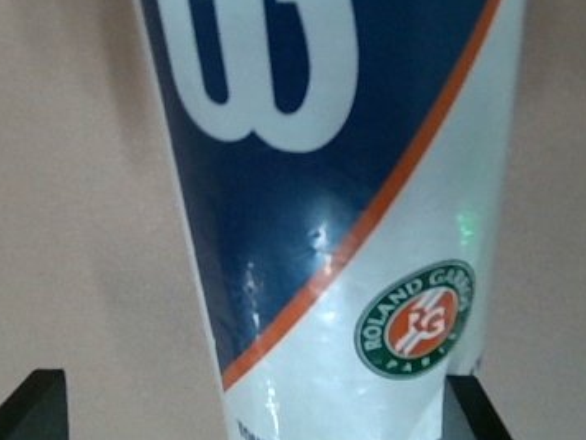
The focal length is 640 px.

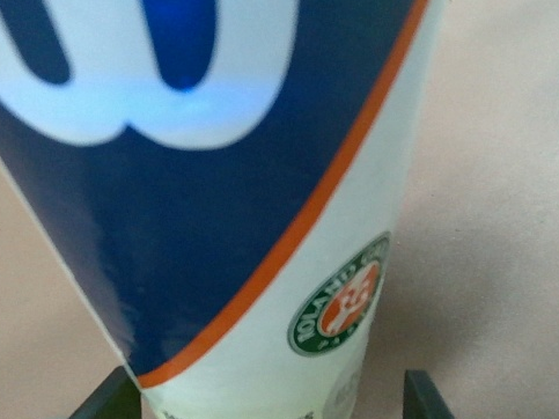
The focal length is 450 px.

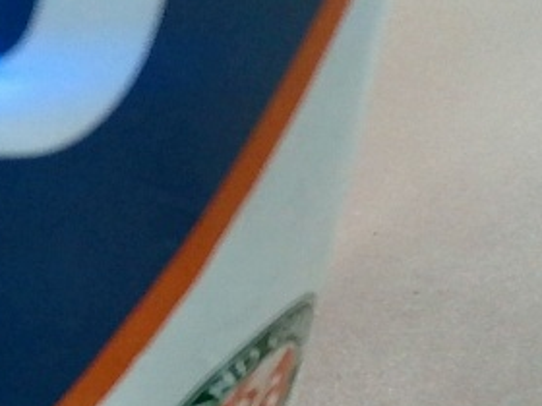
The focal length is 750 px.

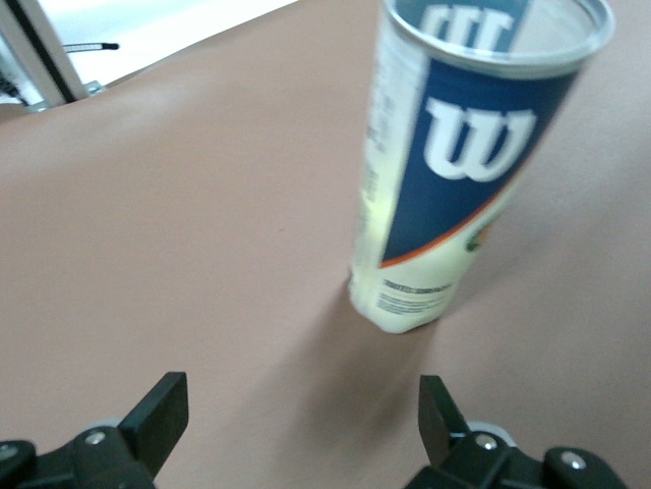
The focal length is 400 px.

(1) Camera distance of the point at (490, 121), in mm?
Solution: 131
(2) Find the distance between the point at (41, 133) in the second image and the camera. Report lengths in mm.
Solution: 66
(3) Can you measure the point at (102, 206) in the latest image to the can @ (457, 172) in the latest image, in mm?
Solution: 317
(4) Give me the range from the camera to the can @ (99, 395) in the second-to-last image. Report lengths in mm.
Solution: 79
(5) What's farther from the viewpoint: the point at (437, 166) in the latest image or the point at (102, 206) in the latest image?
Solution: point at (102, 206) in the latest image
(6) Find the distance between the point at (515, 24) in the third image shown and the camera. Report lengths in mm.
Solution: 412
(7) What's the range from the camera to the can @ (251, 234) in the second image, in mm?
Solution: 75
